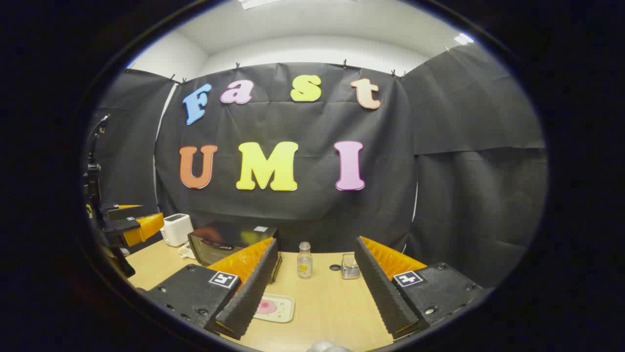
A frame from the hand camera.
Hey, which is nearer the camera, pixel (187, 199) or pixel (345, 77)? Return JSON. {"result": "pixel (187, 199)"}
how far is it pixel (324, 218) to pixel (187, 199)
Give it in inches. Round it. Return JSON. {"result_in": 33}
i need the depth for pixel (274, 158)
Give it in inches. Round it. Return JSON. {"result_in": 32}
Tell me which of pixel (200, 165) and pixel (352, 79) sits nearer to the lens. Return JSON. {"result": "pixel (200, 165)"}
